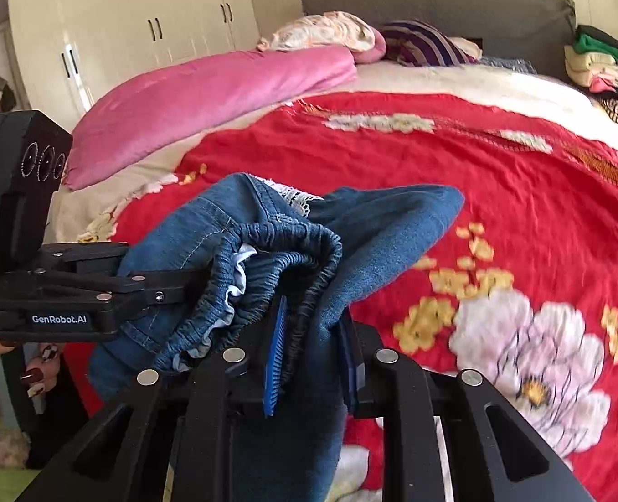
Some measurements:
In this photo, of the spot at pixel column 419, row 209 and the spot at pixel column 156, row 374, the one closer to the camera is the spot at pixel column 156, row 374.
Comparing the spot at pixel column 267, row 165 with the spot at pixel column 512, row 389, the object at greater depth is the spot at pixel column 267, row 165.
The distance from the camera to the spot at pixel column 454, row 345 comes out to 151mm.
The distance from the camera to the spot at pixel column 441, row 380 is 70mm.
Taking depth into account, the spot at pixel column 419, row 209 and the spot at pixel column 454, row 345 are 89mm apart.
Along the camera's viewing axis, the spot at pixel column 373, row 257 is 116mm out.
Between the spot at pixel column 512, row 389 and the spot at pixel column 441, row 380, the distance is 107mm.
